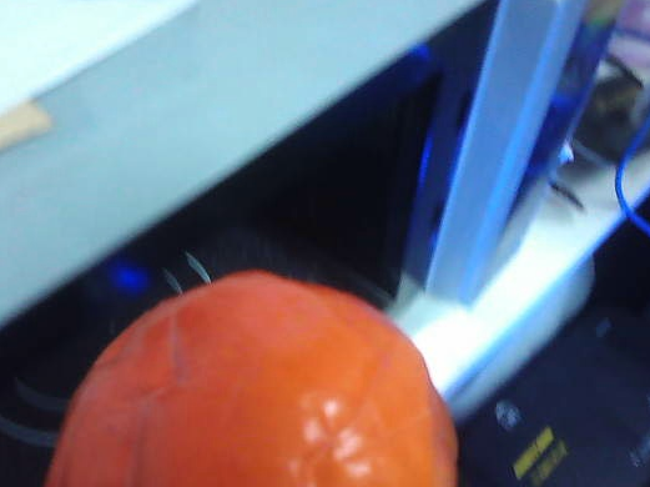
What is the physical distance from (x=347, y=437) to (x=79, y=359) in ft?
1.072

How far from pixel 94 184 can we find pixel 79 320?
0.124ft

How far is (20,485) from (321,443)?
303mm

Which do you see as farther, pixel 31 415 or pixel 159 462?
pixel 31 415

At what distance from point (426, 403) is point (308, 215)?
0.313 metres

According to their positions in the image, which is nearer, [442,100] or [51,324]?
[51,324]

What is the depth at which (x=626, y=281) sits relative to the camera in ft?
2.546

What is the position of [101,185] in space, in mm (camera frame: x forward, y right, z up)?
(157, -62, 16)

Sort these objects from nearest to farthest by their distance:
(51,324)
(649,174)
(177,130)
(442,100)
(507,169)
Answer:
1. (51,324)
2. (177,130)
3. (442,100)
4. (507,169)
5. (649,174)

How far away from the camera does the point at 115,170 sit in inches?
6.33

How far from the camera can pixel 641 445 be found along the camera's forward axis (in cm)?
64.0

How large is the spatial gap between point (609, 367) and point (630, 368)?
0.025 metres

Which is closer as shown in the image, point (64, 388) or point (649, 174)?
point (64, 388)

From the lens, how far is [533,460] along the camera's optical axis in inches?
24.63

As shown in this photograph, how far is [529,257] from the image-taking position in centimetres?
49.6

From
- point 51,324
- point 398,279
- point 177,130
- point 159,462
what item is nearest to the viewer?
point 159,462

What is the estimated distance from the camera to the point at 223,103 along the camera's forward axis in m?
0.184

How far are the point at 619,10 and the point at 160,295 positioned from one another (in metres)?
0.328

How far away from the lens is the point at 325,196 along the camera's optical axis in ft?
1.232

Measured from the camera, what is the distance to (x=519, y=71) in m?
0.282

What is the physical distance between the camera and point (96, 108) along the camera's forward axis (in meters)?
0.179

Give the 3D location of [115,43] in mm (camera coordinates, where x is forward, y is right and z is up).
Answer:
(202, -75, 72)

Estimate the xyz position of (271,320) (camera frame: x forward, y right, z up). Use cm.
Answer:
(9.1, -0.9, -1.2)
